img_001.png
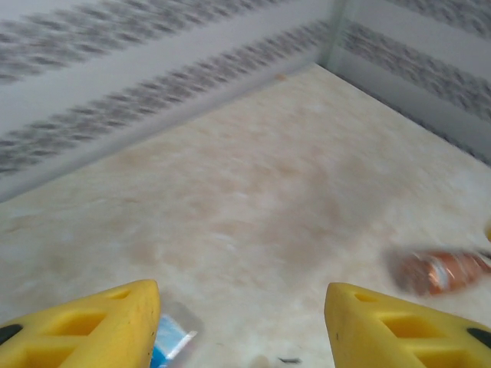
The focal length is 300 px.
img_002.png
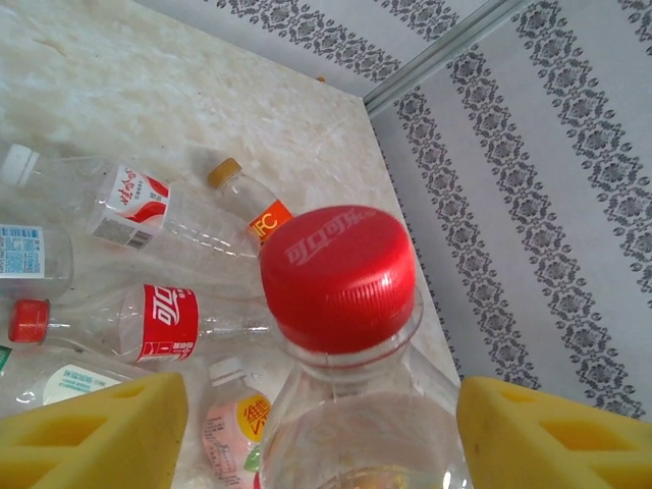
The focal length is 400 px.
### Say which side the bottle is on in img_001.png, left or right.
Right

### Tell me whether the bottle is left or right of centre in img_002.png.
Left

